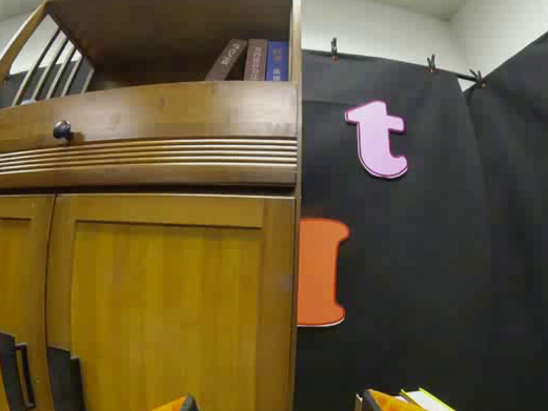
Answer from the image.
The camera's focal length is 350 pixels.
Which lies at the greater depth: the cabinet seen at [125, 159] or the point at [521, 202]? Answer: The point at [521, 202]
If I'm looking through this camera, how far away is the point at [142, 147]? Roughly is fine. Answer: 357 mm
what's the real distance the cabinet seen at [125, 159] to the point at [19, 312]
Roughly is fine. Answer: 259 mm
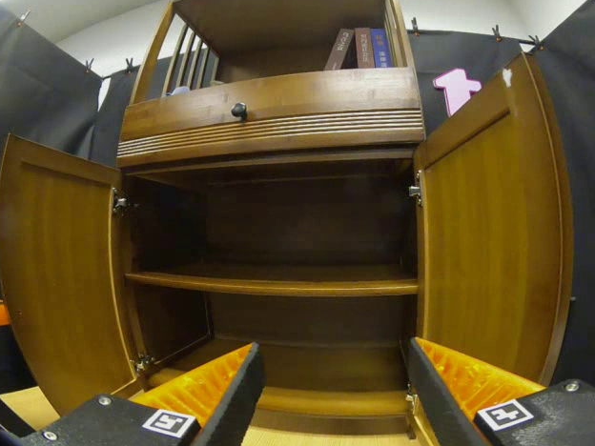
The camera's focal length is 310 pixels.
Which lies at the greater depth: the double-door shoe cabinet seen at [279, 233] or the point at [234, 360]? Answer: The double-door shoe cabinet seen at [279, 233]
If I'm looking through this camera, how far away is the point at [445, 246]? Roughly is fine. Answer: 337 mm
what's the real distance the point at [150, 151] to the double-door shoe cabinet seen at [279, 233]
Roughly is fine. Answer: 477 mm
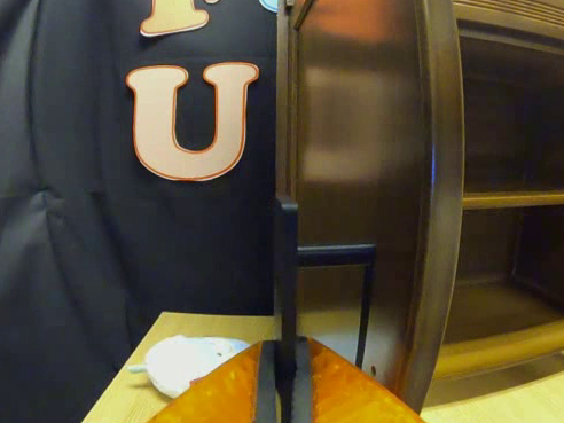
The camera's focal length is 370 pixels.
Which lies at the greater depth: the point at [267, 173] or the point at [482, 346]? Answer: The point at [267, 173]
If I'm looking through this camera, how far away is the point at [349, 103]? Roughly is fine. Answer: 203 mm
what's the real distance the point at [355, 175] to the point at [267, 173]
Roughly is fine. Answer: 644 mm
